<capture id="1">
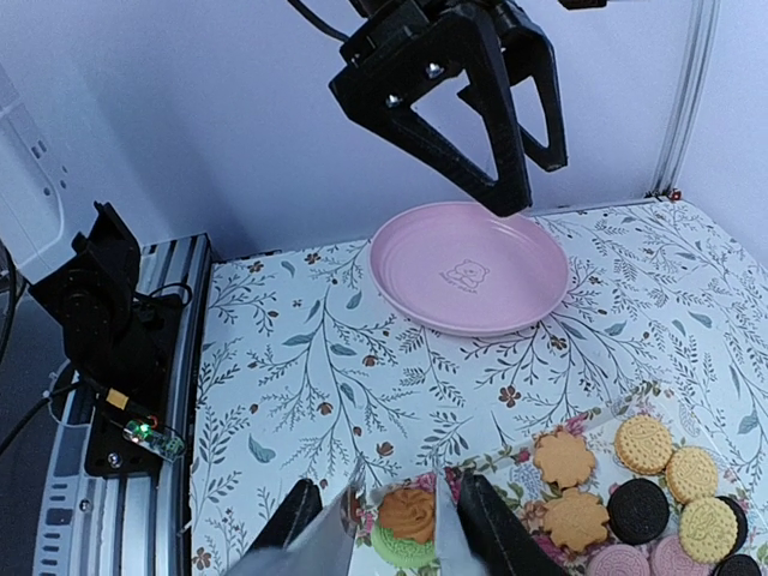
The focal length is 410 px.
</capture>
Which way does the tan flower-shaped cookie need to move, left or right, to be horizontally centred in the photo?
left
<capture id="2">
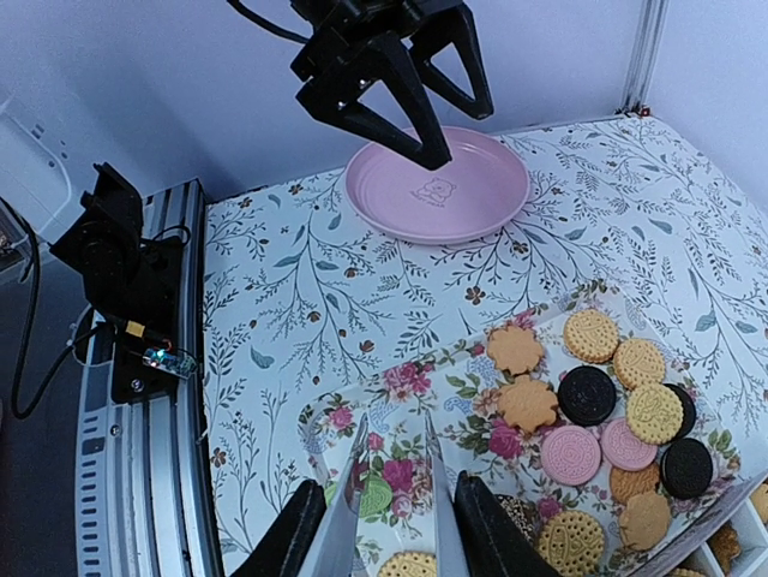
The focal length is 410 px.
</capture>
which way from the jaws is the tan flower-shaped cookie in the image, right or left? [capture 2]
right
